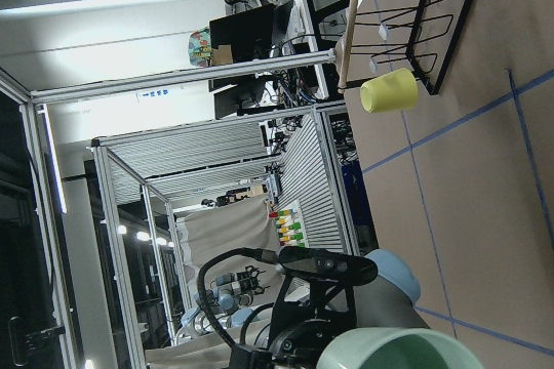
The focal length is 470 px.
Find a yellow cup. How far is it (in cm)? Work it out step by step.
Location: (391, 90)
Edges: (360, 94), (417, 87)
Span in pixels = sqrt((417 - 360)**2 + (94 - 87)**2) = 57 px
Real span ~ 10.1 cm
Depth = focal length * real span / span in pixels = 470 * 10.1 / 57 = 83.3 cm
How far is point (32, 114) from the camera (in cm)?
130.8
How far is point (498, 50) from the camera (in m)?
0.720
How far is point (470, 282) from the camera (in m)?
0.949
